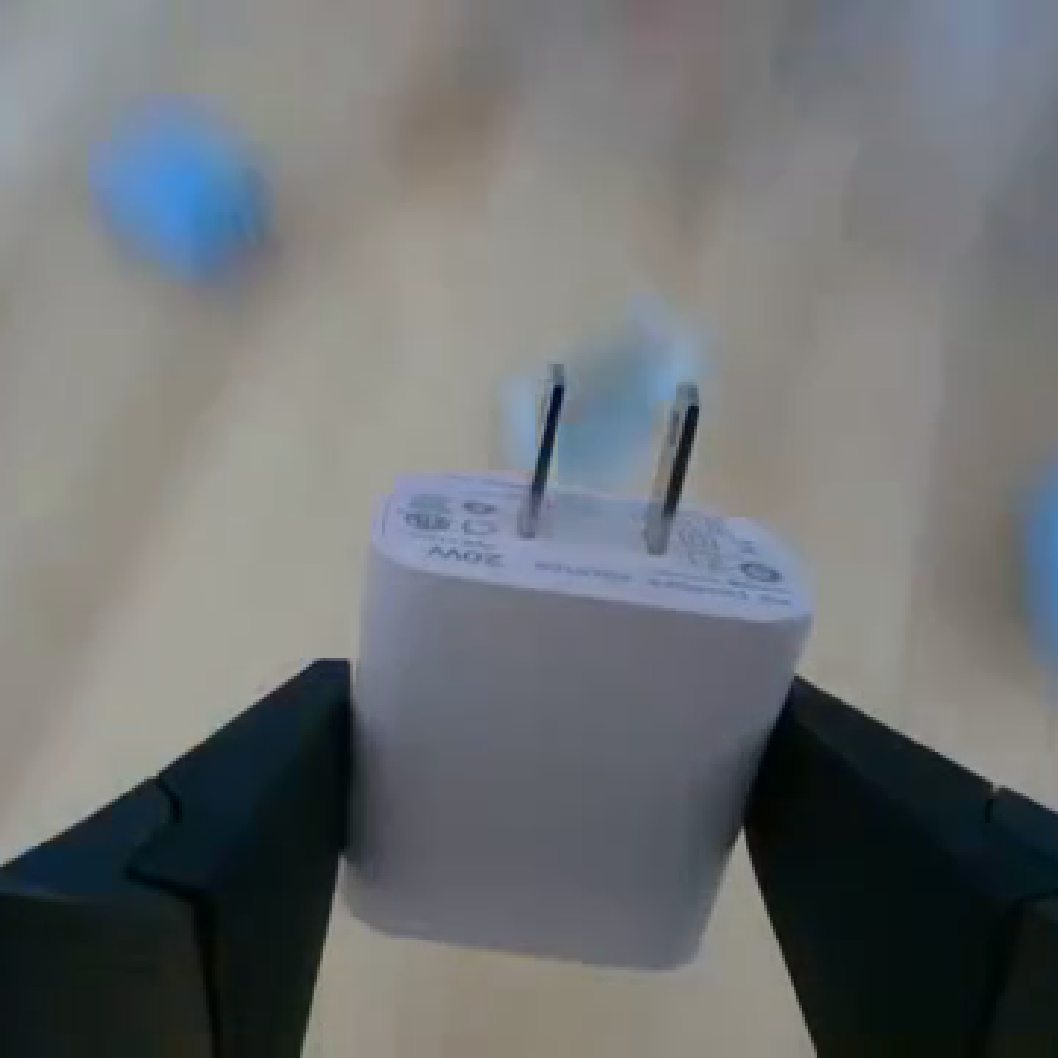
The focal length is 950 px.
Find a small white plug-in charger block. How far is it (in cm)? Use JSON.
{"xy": [589, 618], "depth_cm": 8.1}
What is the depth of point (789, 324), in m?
0.351
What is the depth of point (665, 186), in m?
0.385
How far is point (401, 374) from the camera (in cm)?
34.9
